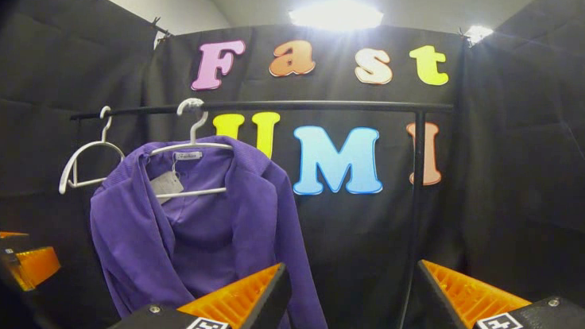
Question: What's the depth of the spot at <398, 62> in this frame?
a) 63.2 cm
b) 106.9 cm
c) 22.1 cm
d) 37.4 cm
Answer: b

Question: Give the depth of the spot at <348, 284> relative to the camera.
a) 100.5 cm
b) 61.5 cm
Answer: a

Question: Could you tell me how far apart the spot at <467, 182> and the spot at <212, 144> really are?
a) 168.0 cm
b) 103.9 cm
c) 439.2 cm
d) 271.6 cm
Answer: b

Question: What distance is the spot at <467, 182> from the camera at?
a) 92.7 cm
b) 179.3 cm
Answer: a

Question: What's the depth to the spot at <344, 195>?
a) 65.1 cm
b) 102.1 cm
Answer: b

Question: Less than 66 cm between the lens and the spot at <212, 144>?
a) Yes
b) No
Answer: a

